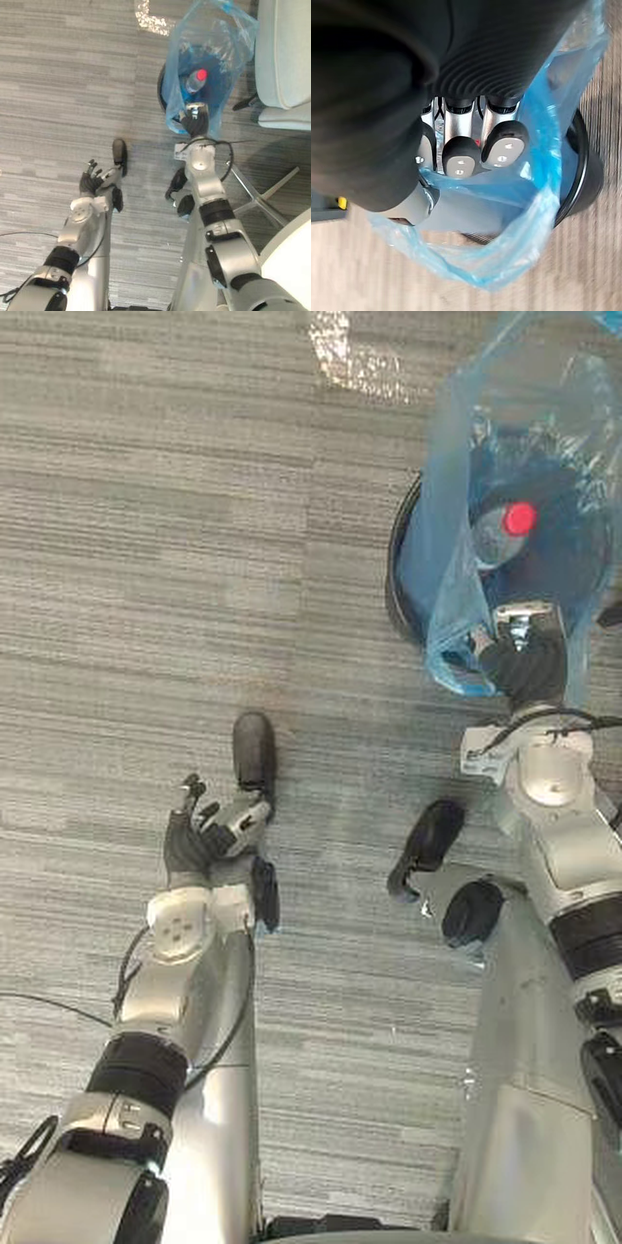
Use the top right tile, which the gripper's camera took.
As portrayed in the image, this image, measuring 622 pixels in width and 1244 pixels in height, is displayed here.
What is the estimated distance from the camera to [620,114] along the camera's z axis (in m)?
0.37

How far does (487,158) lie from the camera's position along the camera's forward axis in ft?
0.39

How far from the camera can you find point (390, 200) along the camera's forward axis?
71 mm

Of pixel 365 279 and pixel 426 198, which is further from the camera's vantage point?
pixel 365 279

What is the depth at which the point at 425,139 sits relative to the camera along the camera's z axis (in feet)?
0.35

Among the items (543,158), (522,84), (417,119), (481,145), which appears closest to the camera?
(417,119)

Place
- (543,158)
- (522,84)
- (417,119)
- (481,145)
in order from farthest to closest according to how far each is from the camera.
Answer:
(543,158)
(481,145)
(522,84)
(417,119)

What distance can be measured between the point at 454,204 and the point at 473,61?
148 millimetres

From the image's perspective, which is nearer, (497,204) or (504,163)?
(504,163)

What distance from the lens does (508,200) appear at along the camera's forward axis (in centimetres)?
18.0

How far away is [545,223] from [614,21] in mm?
435

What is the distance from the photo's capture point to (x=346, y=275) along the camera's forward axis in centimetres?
98.7

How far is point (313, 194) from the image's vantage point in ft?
3.18

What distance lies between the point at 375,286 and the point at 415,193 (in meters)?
1.02

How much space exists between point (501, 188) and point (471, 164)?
2.86 inches

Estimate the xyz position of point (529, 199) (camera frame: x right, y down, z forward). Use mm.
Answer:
(52, 37, 169)

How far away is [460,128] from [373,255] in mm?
989

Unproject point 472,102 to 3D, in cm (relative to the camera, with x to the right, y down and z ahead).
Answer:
(0.3, -2.7, 10.3)

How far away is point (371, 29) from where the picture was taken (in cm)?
3.6

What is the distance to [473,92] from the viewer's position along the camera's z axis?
0.08 metres

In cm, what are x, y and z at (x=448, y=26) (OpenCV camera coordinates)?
(-0.4, -3.0, 4.7)

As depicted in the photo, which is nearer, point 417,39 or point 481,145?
point 417,39

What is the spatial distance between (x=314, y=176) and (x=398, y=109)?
0.03 meters
